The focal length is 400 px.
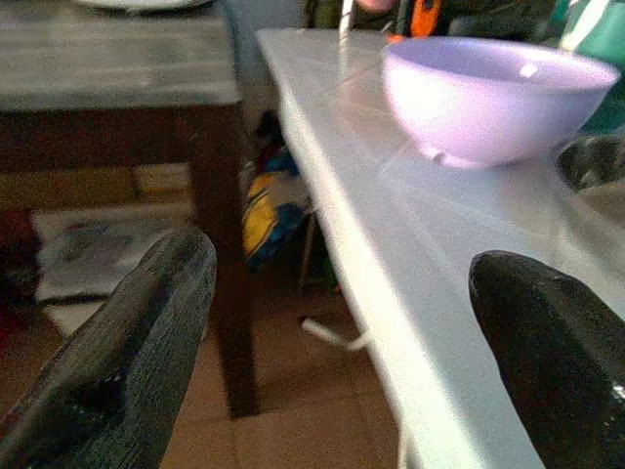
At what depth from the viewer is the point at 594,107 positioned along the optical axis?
0.726 ft

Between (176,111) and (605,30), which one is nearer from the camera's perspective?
(605,30)

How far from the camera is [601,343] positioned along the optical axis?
0.207 ft

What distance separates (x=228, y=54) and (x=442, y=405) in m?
0.472

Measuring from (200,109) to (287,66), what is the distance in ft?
0.452

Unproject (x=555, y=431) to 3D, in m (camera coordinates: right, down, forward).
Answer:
(0.041, 0.034, 0.069)

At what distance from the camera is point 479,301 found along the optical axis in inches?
3.80

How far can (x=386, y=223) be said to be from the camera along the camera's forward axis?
21.5 centimetres

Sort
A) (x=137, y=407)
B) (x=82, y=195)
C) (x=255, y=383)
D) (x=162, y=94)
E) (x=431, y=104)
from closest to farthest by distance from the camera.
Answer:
(x=137, y=407)
(x=431, y=104)
(x=162, y=94)
(x=255, y=383)
(x=82, y=195)

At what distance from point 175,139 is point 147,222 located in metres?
0.555

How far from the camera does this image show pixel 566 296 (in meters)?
0.073

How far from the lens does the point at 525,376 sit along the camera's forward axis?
0.252ft

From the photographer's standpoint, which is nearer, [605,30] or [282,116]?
[605,30]

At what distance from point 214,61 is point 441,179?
32.8 cm

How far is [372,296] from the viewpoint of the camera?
0.196 m

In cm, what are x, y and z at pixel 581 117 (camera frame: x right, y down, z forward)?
(14.9, -6.5, 22.2)

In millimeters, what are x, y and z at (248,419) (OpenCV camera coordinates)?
(-143, 398, 849)

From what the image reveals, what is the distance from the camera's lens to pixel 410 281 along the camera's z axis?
0.179 meters

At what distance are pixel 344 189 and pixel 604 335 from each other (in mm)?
192

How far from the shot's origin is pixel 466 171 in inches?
10.34

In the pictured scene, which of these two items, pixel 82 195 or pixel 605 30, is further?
pixel 82 195

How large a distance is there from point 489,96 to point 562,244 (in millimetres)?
87

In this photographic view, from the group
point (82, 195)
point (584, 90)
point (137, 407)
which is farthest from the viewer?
point (82, 195)
